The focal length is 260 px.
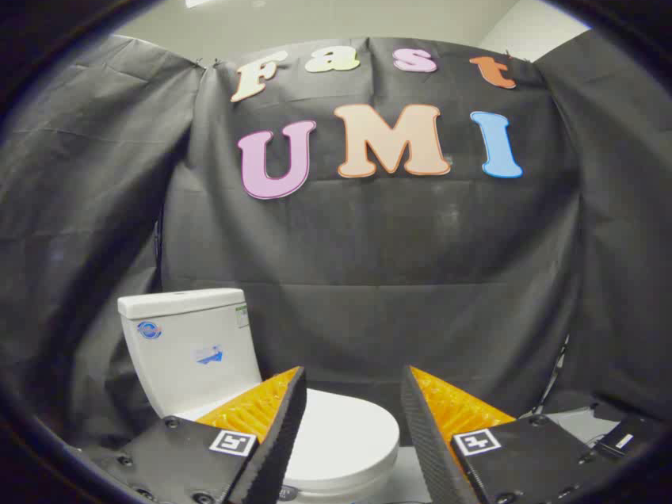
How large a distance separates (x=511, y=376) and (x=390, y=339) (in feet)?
1.633

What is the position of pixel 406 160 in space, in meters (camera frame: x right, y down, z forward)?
(0.209, -0.325, 0.728)

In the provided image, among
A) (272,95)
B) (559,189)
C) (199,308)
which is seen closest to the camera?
(199,308)

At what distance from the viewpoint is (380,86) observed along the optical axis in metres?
0.741

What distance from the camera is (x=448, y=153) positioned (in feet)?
2.339

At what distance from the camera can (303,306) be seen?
0.801 meters

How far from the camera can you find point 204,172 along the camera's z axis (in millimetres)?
885

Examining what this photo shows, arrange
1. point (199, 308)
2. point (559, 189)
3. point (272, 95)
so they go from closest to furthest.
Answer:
point (199, 308) < point (559, 189) < point (272, 95)

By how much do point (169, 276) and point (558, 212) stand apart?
4.807ft

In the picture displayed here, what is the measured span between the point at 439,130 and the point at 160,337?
0.992 meters

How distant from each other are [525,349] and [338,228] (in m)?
0.803

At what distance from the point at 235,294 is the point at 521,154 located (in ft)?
3.434

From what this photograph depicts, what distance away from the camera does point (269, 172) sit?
2.721 feet

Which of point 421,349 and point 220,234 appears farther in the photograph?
point 220,234

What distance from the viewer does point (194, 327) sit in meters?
0.499

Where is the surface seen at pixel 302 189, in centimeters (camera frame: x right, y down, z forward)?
(-10.9, -22.7, 80.2)

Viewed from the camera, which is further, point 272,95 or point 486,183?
point 272,95

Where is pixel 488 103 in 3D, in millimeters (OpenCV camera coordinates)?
(538, -655, 684)

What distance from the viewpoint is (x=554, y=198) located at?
658mm

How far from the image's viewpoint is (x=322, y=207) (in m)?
0.790

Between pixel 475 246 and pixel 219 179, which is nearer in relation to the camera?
pixel 475 246

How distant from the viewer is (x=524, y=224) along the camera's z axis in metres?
0.684

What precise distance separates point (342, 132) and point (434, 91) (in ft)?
1.302
